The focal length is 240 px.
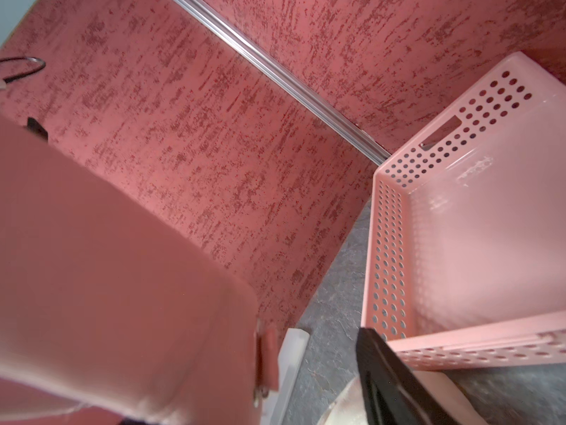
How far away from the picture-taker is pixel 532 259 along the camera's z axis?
0.804ft

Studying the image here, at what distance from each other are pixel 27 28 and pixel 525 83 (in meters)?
1.005

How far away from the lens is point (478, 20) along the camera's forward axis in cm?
30.4

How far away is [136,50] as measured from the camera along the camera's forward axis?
1.986ft

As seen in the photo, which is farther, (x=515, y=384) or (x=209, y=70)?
(x=209, y=70)

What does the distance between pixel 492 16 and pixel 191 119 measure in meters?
0.610

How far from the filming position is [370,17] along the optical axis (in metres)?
0.384

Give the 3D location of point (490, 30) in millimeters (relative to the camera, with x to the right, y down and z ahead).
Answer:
(271, -222, 306)

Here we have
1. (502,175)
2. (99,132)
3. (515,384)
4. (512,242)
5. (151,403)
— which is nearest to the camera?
(151,403)

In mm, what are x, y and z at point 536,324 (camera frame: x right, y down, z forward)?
(167, 69, 157)

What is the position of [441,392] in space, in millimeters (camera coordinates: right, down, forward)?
(151, 160, 229)

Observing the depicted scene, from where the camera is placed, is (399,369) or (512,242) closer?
(399,369)

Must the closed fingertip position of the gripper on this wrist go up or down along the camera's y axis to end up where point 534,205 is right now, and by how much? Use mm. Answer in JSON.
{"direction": "up", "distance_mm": 56}

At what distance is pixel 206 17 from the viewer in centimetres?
61.2

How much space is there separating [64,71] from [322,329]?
0.835m

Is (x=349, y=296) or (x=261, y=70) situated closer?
(x=349, y=296)

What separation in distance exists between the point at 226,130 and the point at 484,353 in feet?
2.099

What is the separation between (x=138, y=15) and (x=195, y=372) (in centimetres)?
81.8

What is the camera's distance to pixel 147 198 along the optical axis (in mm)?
621

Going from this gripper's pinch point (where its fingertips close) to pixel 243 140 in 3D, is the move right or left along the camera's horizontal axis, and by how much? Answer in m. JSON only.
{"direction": "left", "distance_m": 0.111}

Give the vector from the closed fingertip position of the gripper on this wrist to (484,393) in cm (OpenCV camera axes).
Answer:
(19.0, 11.1, 13.2)

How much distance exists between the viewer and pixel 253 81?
25.94 inches

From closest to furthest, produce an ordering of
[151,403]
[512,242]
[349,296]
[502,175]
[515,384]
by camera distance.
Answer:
1. [151,403]
2. [515,384]
3. [512,242]
4. [502,175]
5. [349,296]

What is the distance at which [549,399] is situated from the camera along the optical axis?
0.191 metres

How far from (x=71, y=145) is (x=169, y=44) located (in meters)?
0.341

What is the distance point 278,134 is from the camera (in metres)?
0.676

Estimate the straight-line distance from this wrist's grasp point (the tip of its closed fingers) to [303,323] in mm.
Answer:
542
